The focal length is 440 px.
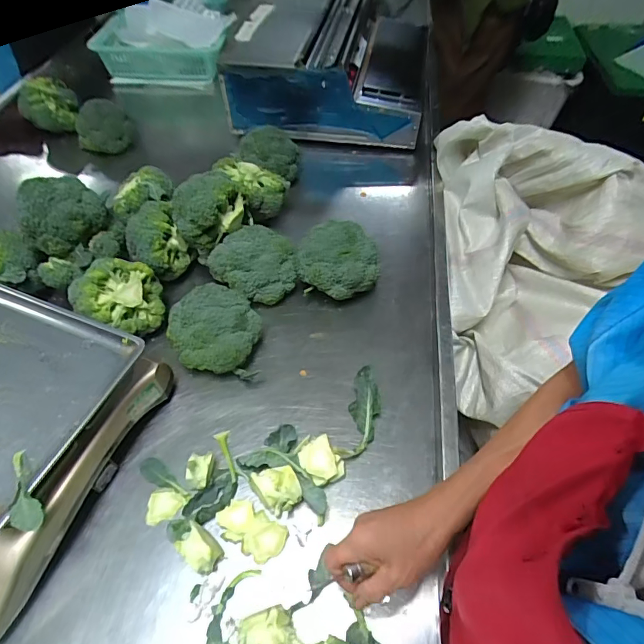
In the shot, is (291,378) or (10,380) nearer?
(10,380)

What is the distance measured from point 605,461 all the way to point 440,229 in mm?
665

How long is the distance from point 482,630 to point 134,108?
4.314ft

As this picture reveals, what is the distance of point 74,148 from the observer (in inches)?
38.26

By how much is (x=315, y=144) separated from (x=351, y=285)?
47.8 centimetres

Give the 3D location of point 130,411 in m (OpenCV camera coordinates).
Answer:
(-0.237, 0.110, 0.543)

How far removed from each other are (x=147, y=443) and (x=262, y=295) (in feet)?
0.890

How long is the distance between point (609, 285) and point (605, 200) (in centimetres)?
16.8

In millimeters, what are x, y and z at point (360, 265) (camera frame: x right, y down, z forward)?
(60, -88, 679)

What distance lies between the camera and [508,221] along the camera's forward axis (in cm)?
74.4

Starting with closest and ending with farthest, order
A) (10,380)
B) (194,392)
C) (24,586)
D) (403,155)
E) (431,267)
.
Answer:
(24,586), (10,380), (194,392), (431,267), (403,155)

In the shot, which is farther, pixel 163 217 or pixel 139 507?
pixel 163 217

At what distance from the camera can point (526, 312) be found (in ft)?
2.794

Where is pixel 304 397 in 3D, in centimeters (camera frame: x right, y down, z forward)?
(-2.5, 10.7, 62.4)

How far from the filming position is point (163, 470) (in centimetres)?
55.4

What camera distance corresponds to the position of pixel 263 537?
1.603ft

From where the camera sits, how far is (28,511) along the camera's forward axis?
0.415 m

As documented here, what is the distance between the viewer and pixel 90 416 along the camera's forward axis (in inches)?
19.12

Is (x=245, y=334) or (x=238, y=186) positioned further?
(x=238, y=186)

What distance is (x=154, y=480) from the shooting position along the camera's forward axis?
548 millimetres

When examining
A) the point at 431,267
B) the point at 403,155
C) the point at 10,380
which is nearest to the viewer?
the point at 10,380

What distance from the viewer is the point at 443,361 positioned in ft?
2.002

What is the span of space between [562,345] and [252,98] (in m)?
0.748
